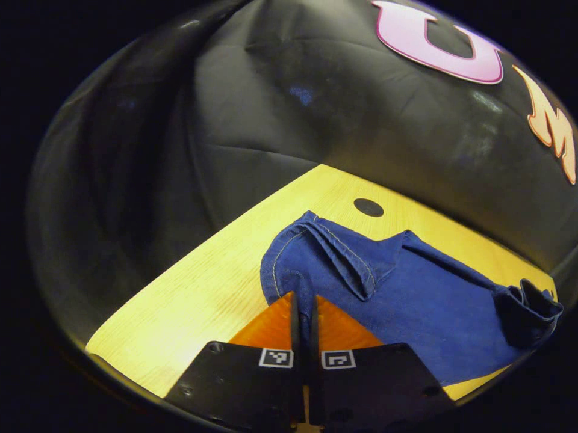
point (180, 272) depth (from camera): 151mm
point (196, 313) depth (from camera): 119mm
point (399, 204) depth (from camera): 328mm
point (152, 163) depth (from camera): 390mm
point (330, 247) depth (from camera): 178mm
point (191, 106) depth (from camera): 383mm
